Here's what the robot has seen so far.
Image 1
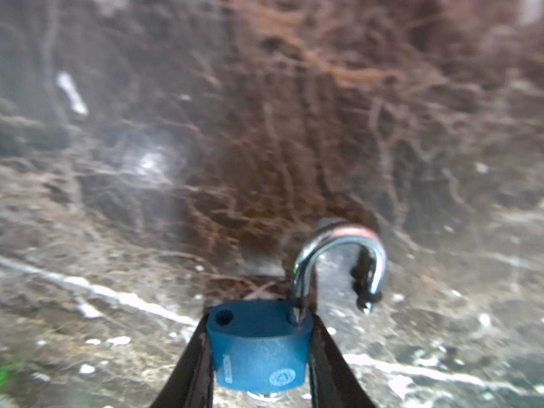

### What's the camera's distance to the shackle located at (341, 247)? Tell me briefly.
81 millimeters from the camera.

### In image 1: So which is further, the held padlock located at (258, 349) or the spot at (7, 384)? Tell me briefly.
The spot at (7, 384), by depth.

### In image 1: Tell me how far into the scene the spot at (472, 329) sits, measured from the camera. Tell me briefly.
The spot at (472, 329) sits about 104 millimeters away.

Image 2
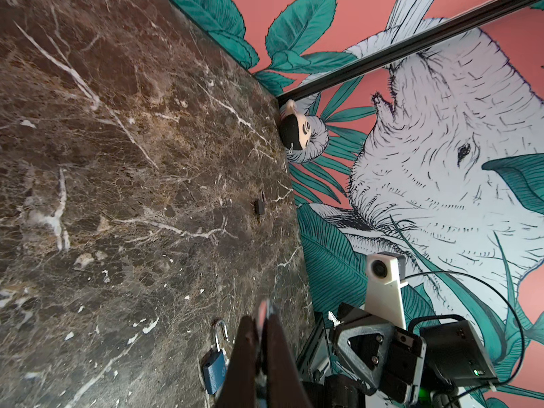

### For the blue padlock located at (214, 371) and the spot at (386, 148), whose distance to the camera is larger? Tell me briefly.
The spot at (386, 148) sits farther back.

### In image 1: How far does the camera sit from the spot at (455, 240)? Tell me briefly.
81 millimeters, roughly.

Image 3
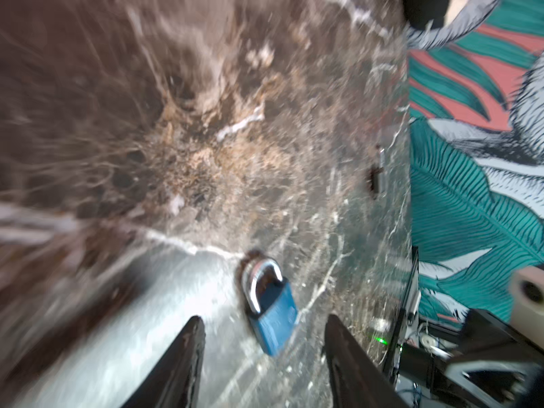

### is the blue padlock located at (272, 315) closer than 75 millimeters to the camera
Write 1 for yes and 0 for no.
0

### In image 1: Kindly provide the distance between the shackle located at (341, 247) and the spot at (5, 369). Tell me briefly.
It comes to 167 millimeters.

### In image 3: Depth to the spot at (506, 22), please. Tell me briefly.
I'd say 418 millimeters.

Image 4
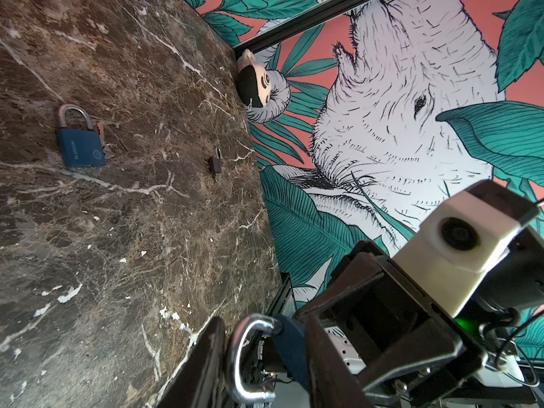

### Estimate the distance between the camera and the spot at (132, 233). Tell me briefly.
Looks like 282 millimeters.

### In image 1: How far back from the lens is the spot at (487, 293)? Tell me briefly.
Roughly 94 millimeters.

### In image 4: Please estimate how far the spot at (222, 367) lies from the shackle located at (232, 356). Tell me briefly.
Roughly 5 millimeters.

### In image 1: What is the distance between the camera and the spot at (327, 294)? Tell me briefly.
Its depth is about 91 millimeters.

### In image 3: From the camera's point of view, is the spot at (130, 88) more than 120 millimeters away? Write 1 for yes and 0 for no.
0

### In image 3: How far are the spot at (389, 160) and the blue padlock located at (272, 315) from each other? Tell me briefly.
It comes to 357 millimeters.

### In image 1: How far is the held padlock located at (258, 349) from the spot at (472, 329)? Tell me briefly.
Just about 95 millimeters.

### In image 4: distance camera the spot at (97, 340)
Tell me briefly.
Depth: 227 millimeters.

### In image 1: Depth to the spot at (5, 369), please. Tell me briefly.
The depth is 109 millimeters.

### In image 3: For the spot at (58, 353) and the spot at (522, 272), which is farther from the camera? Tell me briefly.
The more distant is the spot at (522, 272).

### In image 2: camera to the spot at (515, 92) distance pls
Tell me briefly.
587 millimeters.

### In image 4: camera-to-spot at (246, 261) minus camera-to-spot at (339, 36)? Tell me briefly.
Estimated -125 millimeters.

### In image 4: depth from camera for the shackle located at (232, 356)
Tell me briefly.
About 85 millimeters from the camera.

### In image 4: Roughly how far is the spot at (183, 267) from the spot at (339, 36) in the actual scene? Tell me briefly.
It's about 724 millimeters.

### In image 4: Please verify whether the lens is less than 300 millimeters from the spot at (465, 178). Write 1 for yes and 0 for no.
0

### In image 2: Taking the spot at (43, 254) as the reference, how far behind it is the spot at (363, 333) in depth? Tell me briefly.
That's about 71 millimeters.

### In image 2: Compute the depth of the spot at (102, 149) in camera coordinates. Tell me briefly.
Around 242 millimeters.

